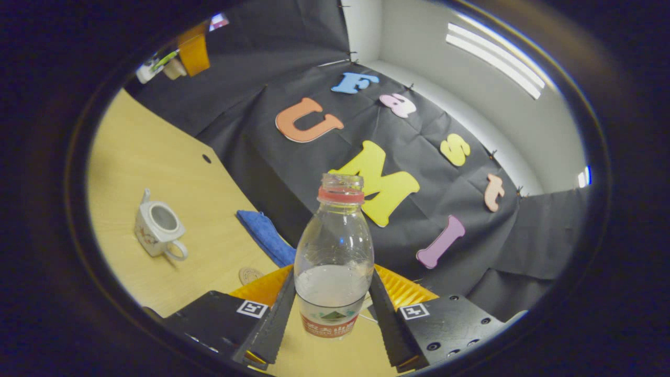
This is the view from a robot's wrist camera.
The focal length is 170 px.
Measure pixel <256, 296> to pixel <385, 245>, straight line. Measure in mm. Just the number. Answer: 652
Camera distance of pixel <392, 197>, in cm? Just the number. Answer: 71.2
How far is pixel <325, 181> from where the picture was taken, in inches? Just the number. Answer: 4.5
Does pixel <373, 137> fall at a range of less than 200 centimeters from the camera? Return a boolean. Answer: true
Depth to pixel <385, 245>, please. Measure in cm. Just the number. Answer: 65.0
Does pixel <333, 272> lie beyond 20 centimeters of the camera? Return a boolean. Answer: false
